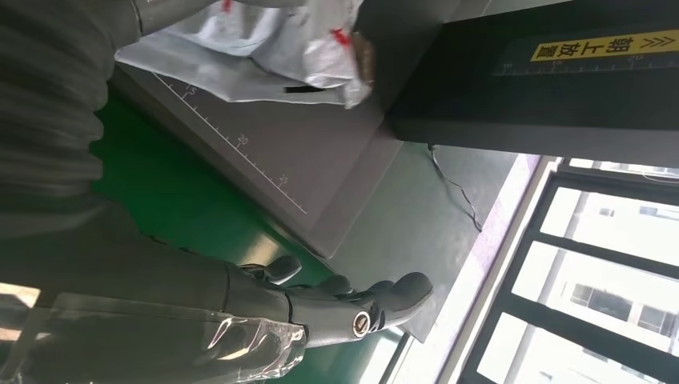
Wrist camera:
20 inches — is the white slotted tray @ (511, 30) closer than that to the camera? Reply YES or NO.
I don't see a white slotted tray.
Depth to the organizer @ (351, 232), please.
I'd need a view that shows the organizer, and this one doesn't.
Compare the depth of point (174, 106) and point (472, 267). Which is farther?
Point (472, 267), I'd say.
